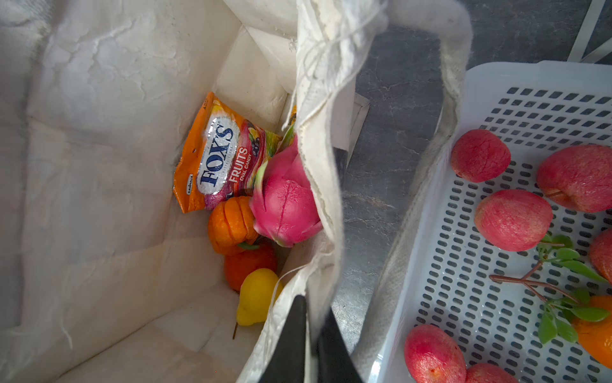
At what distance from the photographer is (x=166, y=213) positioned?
24.0cm

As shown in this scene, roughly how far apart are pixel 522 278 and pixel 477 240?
5.1 cm

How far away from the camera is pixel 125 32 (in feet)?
0.521

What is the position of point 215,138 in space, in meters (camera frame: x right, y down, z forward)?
(-0.108, -0.050, 0.250)

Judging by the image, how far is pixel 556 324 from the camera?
0.722ft

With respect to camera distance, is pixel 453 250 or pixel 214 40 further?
pixel 453 250

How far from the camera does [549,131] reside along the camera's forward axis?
0.735 ft

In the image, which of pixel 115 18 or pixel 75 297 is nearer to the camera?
pixel 115 18

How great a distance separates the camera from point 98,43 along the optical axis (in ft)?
0.495

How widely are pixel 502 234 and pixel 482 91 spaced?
0.135 metres

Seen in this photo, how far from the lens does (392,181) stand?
0.311m

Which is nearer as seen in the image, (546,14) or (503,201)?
(503,201)

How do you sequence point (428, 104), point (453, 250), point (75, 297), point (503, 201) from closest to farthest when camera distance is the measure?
1. point (75, 297)
2. point (503, 201)
3. point (453, 250)
4. point (428, 104)

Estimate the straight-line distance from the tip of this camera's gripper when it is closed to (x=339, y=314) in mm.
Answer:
256

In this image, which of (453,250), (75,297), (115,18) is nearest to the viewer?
(115,18)

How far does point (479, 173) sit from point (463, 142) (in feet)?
0.121

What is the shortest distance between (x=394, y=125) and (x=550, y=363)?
1.006ft

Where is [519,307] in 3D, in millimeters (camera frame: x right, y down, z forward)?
(240, 132, 245)

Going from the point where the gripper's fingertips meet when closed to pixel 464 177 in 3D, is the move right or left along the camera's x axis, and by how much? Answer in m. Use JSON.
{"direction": "right", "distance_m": 0.184}

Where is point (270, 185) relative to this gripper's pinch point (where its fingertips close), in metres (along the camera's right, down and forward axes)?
(-0.037, -0.050, 0.122)

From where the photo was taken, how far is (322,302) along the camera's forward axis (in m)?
0.076

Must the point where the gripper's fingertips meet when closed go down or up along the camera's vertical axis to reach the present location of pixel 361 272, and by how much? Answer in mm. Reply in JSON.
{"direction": "down", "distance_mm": 67}

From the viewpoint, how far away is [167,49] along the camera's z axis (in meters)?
0.185

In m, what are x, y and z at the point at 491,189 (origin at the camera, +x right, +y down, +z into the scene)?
(0.227, 0.006, 0.266)

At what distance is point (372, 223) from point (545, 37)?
1.026 feet

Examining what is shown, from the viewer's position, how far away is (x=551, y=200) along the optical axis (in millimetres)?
244

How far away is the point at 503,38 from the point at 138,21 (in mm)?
416
